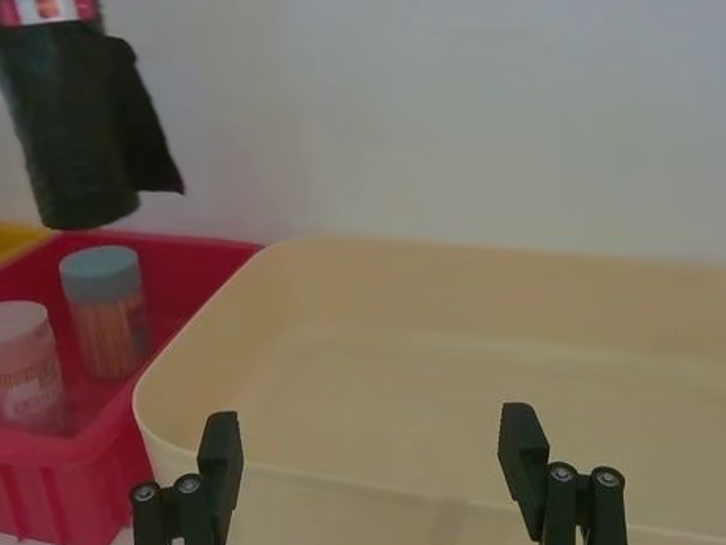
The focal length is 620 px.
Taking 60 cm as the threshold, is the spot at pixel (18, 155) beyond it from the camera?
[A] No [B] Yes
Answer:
[A] No
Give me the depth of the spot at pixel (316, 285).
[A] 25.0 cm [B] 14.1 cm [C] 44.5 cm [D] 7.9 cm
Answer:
[C] 44.5 cm
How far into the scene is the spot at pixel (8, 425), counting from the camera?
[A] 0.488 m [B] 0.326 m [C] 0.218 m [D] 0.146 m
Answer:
[B] 0.326 m
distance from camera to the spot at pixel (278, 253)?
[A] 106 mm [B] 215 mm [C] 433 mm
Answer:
[C] 433 mm
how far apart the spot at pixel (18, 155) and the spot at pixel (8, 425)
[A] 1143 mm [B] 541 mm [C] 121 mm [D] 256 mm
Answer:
[D] 256 mm
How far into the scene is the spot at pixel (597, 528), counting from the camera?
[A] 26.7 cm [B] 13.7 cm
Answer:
[B] 13.7 cm
